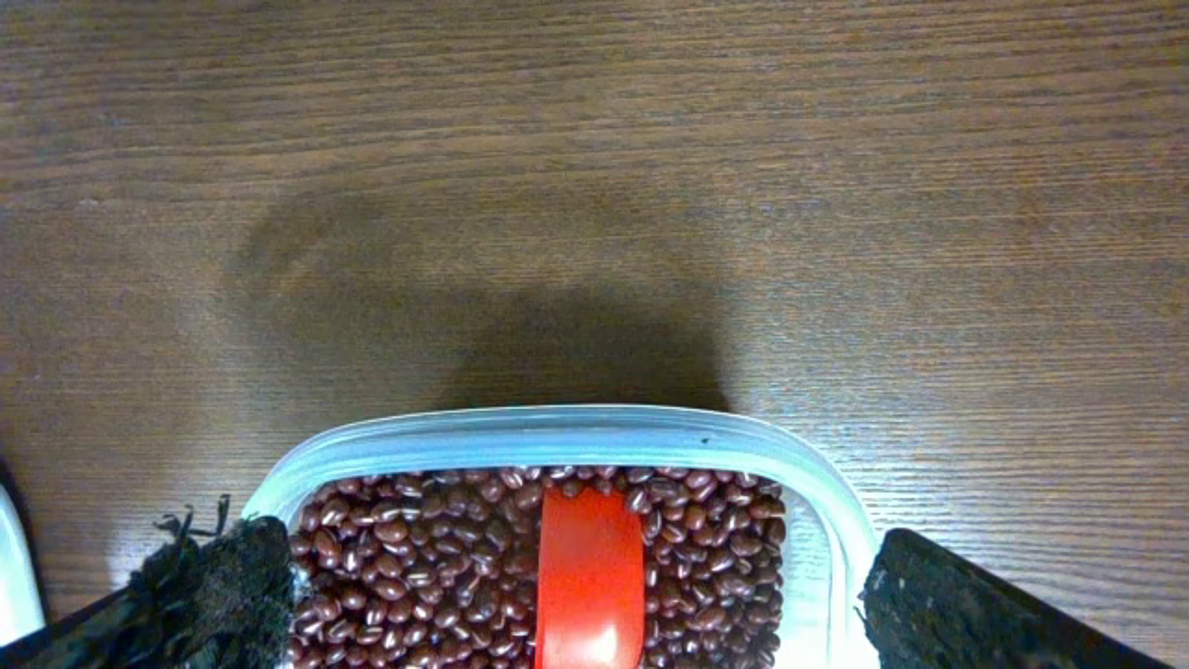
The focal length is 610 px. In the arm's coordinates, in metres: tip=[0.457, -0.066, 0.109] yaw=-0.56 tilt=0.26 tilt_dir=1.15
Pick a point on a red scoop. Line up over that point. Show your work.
Red scoop: at (591, 545)
Where the gripper would land: (596, 451)
Offset right in the image: about -0.003 m
Offset up in the image: about -0.033 m
Image right, in the arm's axes = (cos(yaw), sin(yaw)) = (cos(-0.56), sin(-0.56)) = (0.847, -0.531)
Image up, in the arm's axes = (-sin(yaw), cos(yaw)) = (0.531, 0.847)
Move = offset right * image right + offset up * image up = -0.003 * (0.847, -0.531) + (-0.033) * (0.531, 0.847) = (-0.020, -0.026) m
New position = tip + move = (0.457, -0.066) + (-0.020, -0.026) = (0.437, -0.092) m
Length of the move = sqrt((-0.020)^2 + (-0.026)^2) = 0.033 m
Lined up before the move (within 0.02 m)? 0.033 >= 0.02, so no
